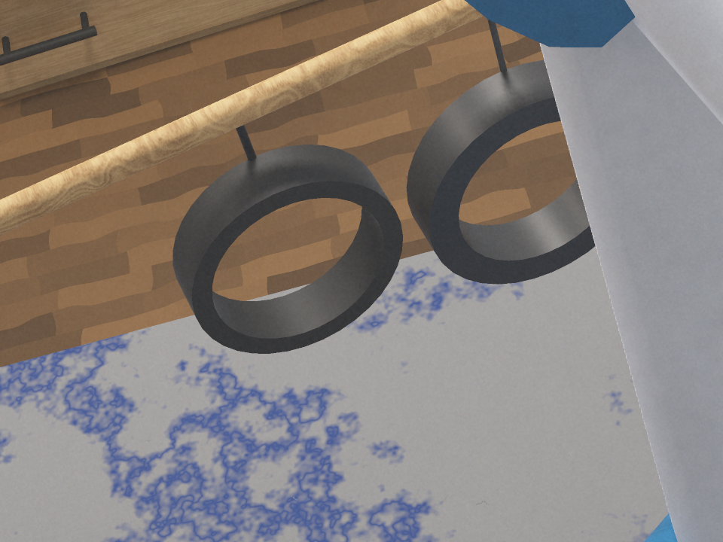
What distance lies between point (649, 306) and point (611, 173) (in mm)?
63

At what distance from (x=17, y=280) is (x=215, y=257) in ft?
4.342

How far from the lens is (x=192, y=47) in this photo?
2.314 m

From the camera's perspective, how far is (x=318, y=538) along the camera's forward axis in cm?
112.1

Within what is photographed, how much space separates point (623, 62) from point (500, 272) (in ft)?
1.090

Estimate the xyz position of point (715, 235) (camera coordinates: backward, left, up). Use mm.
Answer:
(-657, -108, 11)

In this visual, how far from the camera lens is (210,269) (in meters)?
0.864

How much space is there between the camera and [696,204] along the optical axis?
647 millimetres

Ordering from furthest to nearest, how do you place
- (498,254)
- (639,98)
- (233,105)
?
(498,254)
(233,105)
(639,98)

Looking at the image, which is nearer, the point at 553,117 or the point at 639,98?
the point at 639,98

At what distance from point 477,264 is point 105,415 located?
1.159 feet

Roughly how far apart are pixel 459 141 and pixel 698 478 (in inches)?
7.46

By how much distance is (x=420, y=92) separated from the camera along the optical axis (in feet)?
7.195

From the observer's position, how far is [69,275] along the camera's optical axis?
2.141 meters

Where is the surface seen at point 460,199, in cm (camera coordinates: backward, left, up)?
(-89.1, -4.1, 3.0)

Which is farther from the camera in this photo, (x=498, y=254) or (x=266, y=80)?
(x=498, y=254)

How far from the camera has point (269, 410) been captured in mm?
1182

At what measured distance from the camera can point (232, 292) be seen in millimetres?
2078

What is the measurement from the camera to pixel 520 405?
45.13 inches

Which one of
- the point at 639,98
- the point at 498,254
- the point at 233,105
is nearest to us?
the point at 639,98

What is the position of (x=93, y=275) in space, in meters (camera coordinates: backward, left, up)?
(-2.134, 0.266, -0.004)

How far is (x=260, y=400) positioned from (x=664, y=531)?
386 millimetres
